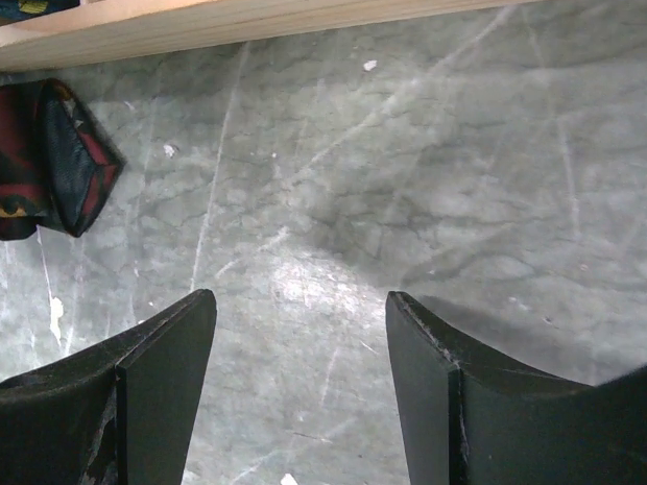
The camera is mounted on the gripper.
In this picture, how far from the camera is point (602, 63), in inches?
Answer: About 4.5 inches
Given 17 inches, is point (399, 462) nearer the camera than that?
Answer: Yes
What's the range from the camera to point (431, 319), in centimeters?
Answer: About 11.2 centimeters
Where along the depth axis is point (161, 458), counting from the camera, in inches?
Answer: About 3.9 inches
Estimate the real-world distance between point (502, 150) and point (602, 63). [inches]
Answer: About 1.2 inches
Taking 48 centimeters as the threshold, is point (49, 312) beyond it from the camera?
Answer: No
